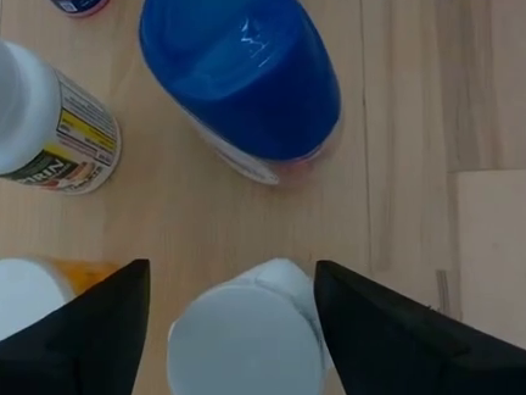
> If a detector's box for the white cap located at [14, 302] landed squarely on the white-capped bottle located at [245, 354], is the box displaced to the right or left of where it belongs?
Right.
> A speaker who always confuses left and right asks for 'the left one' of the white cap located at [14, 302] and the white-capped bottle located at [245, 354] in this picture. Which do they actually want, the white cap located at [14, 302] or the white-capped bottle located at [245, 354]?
The white-capped bottle.
